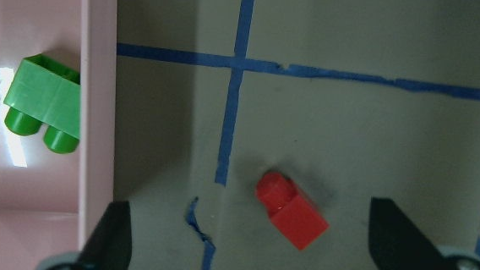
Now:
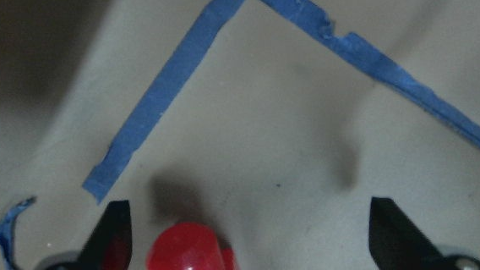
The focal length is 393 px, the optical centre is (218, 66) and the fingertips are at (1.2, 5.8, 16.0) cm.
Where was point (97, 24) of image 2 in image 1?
[191, 110]
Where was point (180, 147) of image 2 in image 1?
[247, 144]
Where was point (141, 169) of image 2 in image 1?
[235, 162]
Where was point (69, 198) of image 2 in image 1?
[211, 190]
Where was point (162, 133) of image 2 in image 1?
[236, 142]
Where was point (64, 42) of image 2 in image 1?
[181, 124]
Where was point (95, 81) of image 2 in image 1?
[200, 133]
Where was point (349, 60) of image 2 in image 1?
[295, 75]
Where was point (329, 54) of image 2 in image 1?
[286, 77]
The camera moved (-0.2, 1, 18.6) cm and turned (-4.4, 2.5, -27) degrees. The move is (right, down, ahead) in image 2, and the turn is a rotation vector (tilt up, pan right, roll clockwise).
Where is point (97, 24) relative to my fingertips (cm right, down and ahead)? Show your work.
Match in image 1: (191, 110)
Lens distortion: small
With the camera's turn undone = (191, 110) rotated by (4.4, -2.5, 27) degrees = (164, 60)
Disparity in x = 164 - 97 = 67 px
Pixels from centre = 164 - 218 = -54 px
Depth = (focal length * move right - pixels from centre * move ahead) / disparity = (393 * (-0.2) - (-54) * 18.6) / 67 = (-78.6 - (-1004.4)) / 67 = 925.8 / 67 = 13.8 cm
Right of the camera = (x - centre x) * depth / focal length = (97 - 218) * 13.8 / 393 = -4.2 cm
Down from the camera = (y - centre y) * depth / focal length = (24 - 66) * 13.8 / 393 = -1.5 cm
From the fingertips = (right, down, depth) - fingertips = (-4.2, -1.5, 13.8) - (1.2, 5.8, 16.0) = (-5.4, -7.3, -2.2) cm
Is that point where the fingertips would close? no
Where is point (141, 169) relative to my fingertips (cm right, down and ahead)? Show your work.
Match in image 1: (235, 162)
Lens distortion: small
With the camera's turn undone = (235, 162) rotated by (4.4, -2.5, 27) degrees = (180, 125)
Disparity in y = 125 - 169 = -44 px
Pixels from centre = 125 - 66 = 59 px
Depth = (focal length * move down - pixels from centre * move ahead) / disparity = (393 * 1 - 59 * 18.6) / (-44) = (393 - 1097.4) / (-44) = -704.4 / (-44) = 16.0 cm
Right of the camera = (x - centre x) * depth / focal length = (141 - 218) * 16.0 / 393 = -3.1 cm
Down from the camera = (y - centre y) * depth / focal length = (169 - 66) * 16.0 / 393 = 4.2 cm
From the fingertips = (right, down, depth) - fingertips = (-3.1, 4.2, 16.0) - (1.2, 5.8, 16.0) = (-4.3, -1.6, 0.0) cm
Is that point where the fingertips would close? maybe
